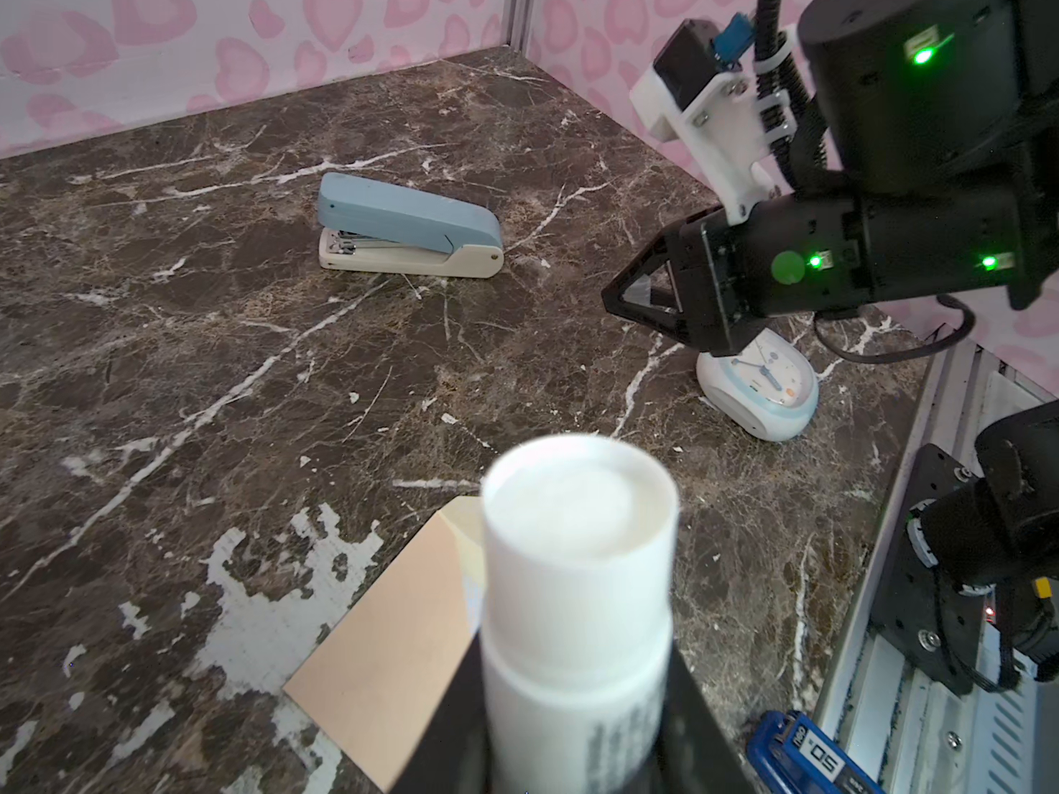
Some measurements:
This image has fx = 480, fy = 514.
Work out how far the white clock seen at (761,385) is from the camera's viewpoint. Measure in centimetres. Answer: approx. 40.3 centimetres
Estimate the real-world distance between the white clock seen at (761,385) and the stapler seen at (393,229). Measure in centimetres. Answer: approx. 32.4 centimetres
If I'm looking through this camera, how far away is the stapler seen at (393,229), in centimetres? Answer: approx. 38.8 centimetres
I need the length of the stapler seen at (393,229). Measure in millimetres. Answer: approx. 138 millimetres
